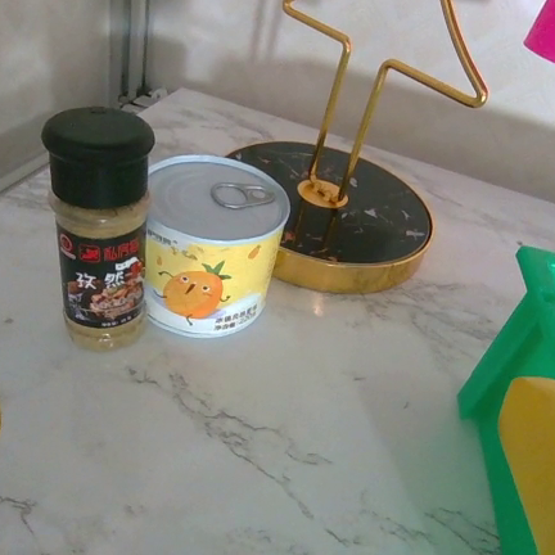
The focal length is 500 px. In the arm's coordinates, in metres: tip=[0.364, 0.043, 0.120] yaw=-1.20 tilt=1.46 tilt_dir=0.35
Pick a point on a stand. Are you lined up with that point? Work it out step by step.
Stand: at (335, 215)
Where the gripper would land if it went straight down: below the picture
Offset right in the picture ≈ 0.070 m
Offset up in the picture ≈ 0.216 m
Picture right, in the arm's axes = (cos(yaw), sin(yaw)) = (cos(-1.20), sin(-1.20)) = (0.362, -0.932)
Picture up, in the arm's axes = (-sin(yaw), cos(yaw)) = (0.932, 0.362)
Move = offset right × picture right + offset up × picture up = 0.070 × (0.362, -0.932) + 0.216 × (0.932, 0.362) = (0.227, 0.013) m
Goal = tip + move = (0.364, 0.043) + (0.227, 0.013) = (0.591, 0.056) m
Distance to move = √(0.227² + 0.013²) = 0.227 m
Lined up (within 0.02 m)? 0.227 ≥ 0.02, so no
